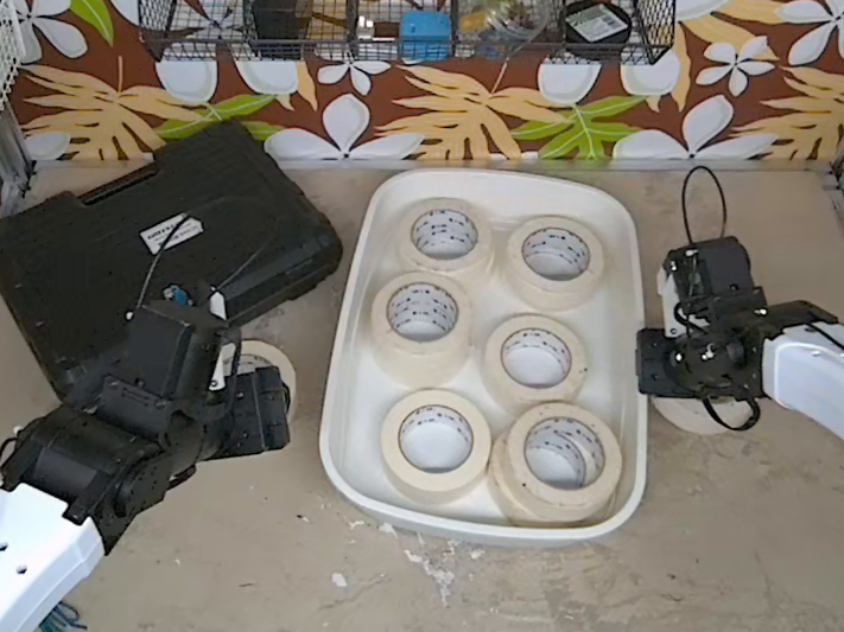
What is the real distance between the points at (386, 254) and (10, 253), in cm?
45.6
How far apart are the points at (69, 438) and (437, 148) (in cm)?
81.7
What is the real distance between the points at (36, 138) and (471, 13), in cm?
67.1
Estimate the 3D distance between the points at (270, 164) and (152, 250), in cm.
19.7
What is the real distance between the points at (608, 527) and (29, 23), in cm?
90.5
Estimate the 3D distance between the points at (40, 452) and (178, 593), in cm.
40.3
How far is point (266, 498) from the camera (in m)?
0.925
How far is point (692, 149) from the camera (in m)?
1.273
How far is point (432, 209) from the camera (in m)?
1.089
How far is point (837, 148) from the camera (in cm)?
125.6
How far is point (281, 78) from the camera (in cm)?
116.5
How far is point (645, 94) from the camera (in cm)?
118.7
